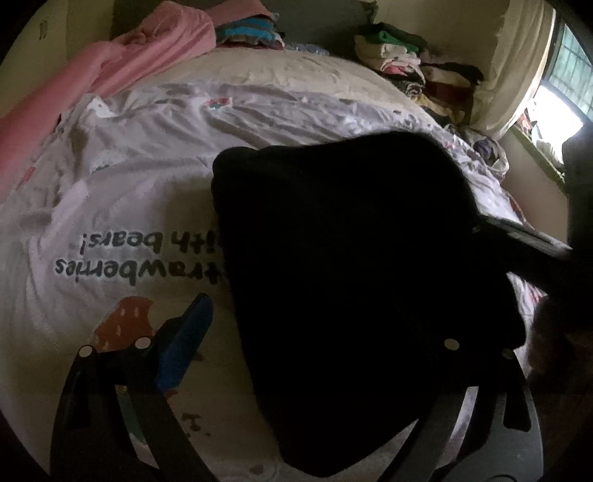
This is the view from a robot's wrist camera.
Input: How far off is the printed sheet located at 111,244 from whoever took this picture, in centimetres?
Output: 16.4
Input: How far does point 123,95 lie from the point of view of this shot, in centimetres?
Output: 35.7
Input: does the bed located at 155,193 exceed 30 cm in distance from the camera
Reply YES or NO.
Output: NO.
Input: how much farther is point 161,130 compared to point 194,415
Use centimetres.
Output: 17.1
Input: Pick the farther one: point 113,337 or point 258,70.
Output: point 258,70
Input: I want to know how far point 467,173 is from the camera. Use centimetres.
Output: 43.4
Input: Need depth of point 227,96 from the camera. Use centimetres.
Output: 40.6
